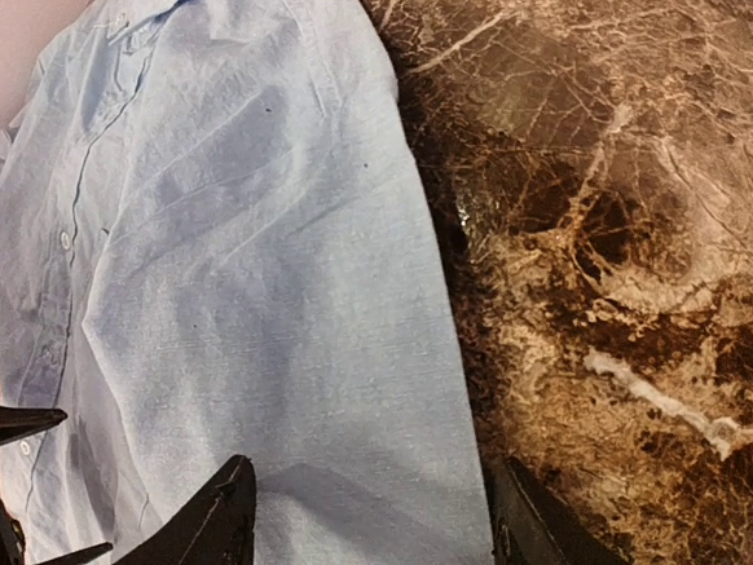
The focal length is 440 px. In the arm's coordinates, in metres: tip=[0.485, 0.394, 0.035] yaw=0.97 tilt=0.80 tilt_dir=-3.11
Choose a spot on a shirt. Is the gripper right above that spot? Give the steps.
Shirt: at (208, 264)
Spot straight below the gripper: (381, 477)
Offset right in the image ≈ -0.049 m
Offset up in the image ≈ 0.054 m
Image right, in the arm's axes = (cos(yaw), sin(yaw)) = (cos(0.97), sin(0.97)) = (0.565, 0.825)
Image up, in the arm's axes = (-sin(yaw), cos(yaw)) = (-0.825, 0.565)
Move = offset right × image right + offset up × image up = -0.049 × (0.565, 0.825) + 0.054 × (-0.825, 0.565) = (-0.072, -0.010) m
Goal = tip + move = (0.485, 0.394) + (-0.072, -0.010) = (0.413, 0.384) m
Length of the move = √((-0.072)² + (-0.010)²) = 0.073 m
Lined up (within 0.02 m)? 0.073 ≥ 0.02, so no
